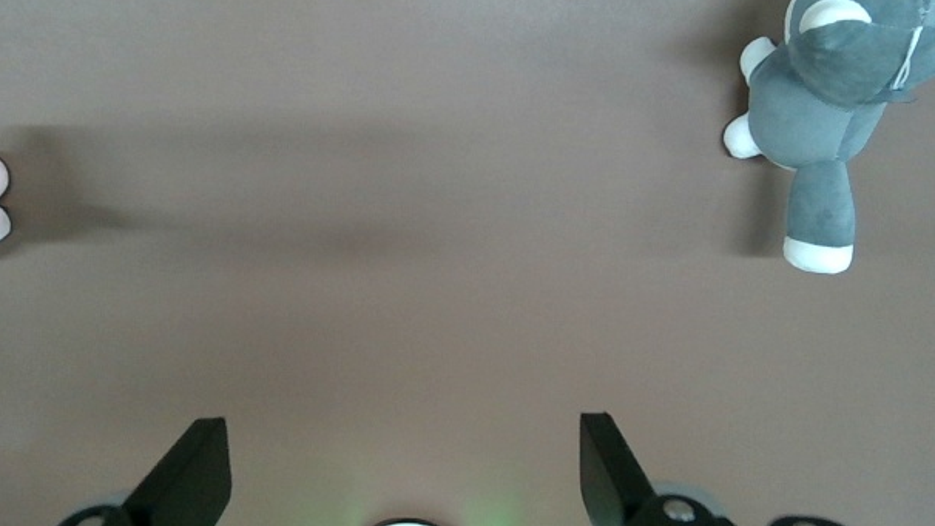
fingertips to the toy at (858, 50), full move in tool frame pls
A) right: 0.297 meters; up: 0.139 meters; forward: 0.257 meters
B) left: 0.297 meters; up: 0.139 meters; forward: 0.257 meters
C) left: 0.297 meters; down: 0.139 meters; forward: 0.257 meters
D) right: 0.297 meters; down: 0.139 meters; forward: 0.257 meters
A
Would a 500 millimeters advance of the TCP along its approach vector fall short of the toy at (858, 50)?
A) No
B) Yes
A
